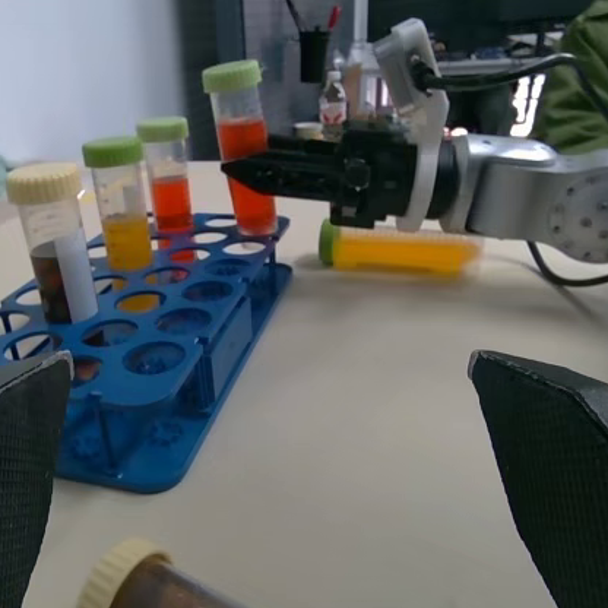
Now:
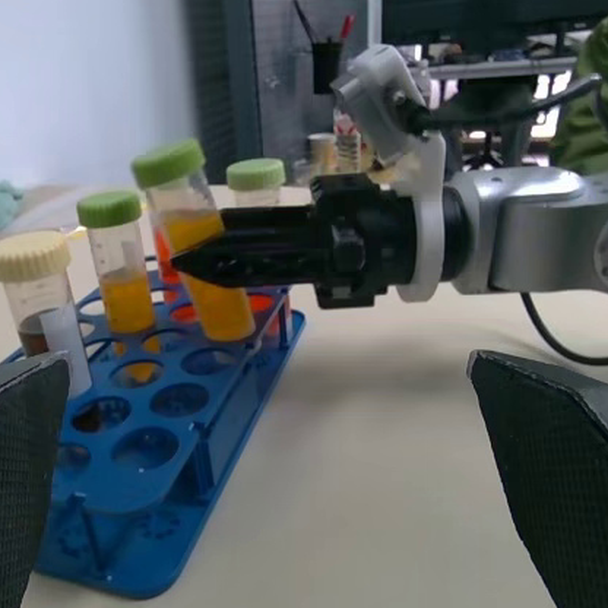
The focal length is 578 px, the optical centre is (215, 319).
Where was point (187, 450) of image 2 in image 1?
[193, 359]
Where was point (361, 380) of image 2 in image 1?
[350, 321]
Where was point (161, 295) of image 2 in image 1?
[156, 244]
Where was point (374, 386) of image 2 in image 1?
[362, 325]
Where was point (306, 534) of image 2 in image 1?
[301, 442]
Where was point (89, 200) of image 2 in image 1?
[94, 145]
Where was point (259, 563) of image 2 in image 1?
[258, 465]
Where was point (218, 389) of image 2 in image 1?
[220, 311]
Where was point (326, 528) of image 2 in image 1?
[320, 437]
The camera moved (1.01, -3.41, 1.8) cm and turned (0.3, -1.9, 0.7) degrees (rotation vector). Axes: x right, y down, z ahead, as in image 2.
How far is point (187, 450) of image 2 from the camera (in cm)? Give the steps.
Match in image 1: (193, 359)
Lens distortion: small
Without the rotation = (193, 359) rotated by (-0.3, 1.9, -0.7) degrees = (213, 362)
Shift in y = 362 - 450 = -88 px
Pixels from centre = 362 - 319 = 43 px
Depth = (focal length × move down - pixels from centre × move ahead) / shift = (578 × (-3.41) - 43 × 1.8) / (-88) = (-1970.98 - 77.4) / (-88) = -2048.38 / (-88) = 23.3 cm
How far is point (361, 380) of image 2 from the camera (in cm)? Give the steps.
Match in image 1: (350, 321)
Lens distortion: small
Without the rotation = (350, 321) rotated by (-0.3, 1.9, -0.7) degrees = (370, 322)
Shift in y = 322 - 380 = -58 px
Pixels from centre = 322 - 319 = 3 px
Depth = (focal length × move down - pixels from centre × move ahead) / shift = (578 × (-3.41) - 3 × 1.8) / (-58) = (-1970.98 - 5.4) / (-58) = -1976.38 / (-58) = 34.1 cm
